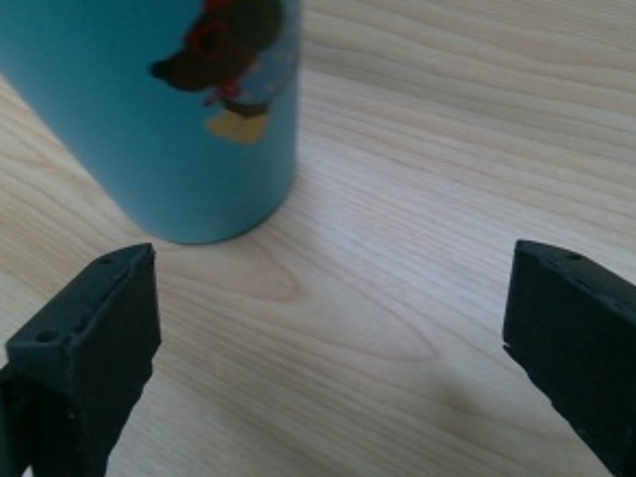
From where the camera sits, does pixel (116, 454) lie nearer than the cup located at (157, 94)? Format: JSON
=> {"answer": false}
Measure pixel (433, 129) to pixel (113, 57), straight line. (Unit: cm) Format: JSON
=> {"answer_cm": 11.4}
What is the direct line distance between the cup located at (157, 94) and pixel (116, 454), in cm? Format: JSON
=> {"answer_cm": 8.7}
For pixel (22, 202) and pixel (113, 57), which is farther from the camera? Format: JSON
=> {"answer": "pixel (22, 202)"}
